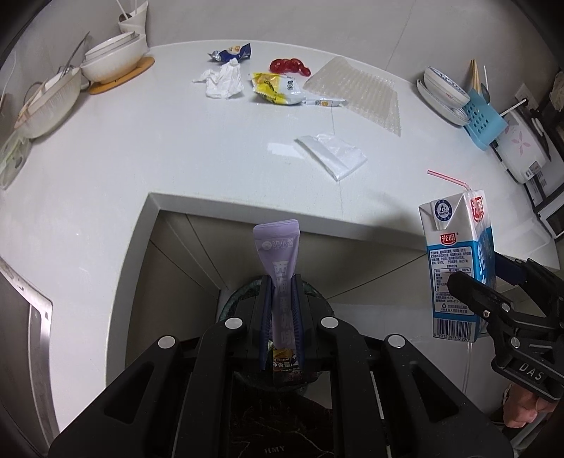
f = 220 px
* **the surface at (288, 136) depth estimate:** 25.2 centimetres.
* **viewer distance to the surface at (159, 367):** 5.0 centimetres.
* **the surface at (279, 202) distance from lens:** 21.1 centimetres.
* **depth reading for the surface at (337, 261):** 38.6 centimetres.
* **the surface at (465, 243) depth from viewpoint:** 9.9 centimetres.
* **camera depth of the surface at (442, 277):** 11.9 centimetres.
